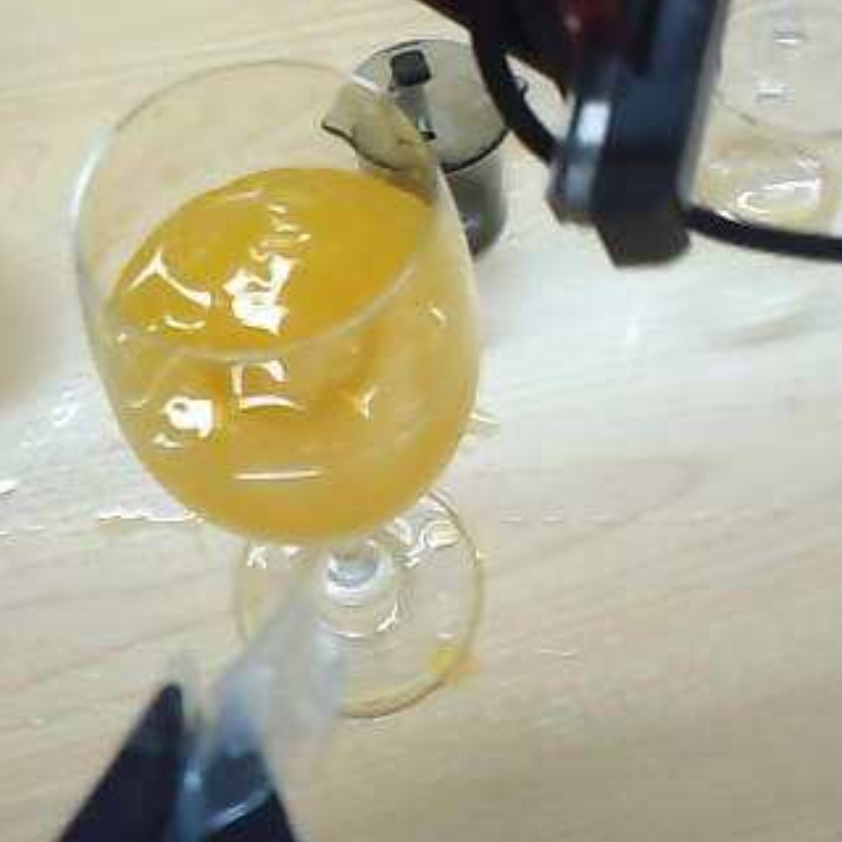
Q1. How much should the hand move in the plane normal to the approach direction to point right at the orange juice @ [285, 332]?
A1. right 0.1 inches, then down 1.6 inches

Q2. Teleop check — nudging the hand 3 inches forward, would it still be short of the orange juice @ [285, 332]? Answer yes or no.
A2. yes

